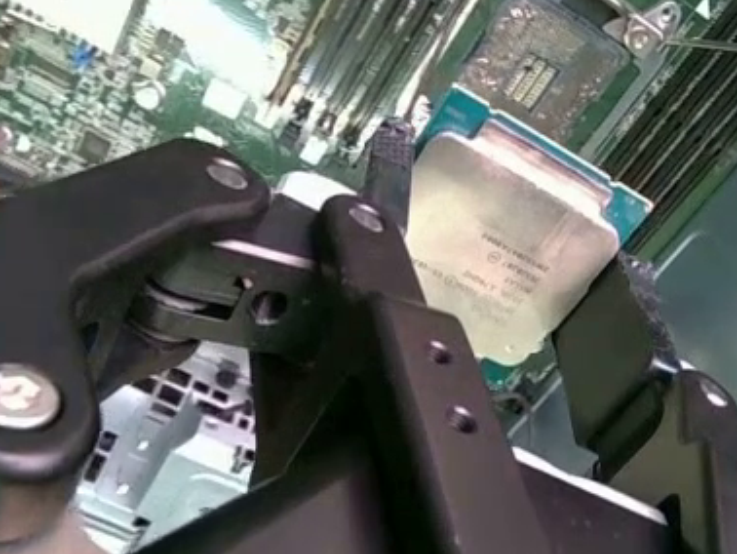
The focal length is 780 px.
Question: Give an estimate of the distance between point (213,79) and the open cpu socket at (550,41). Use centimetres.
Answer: about 12.7cm

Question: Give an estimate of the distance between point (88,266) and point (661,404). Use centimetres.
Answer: about 8.5cm

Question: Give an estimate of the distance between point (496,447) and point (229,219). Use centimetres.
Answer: about 4.6cm

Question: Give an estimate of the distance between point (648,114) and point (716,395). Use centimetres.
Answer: about 19.7cm

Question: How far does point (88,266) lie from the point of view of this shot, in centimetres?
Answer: about 8.1cm

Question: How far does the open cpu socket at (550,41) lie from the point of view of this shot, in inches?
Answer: about 10.9in

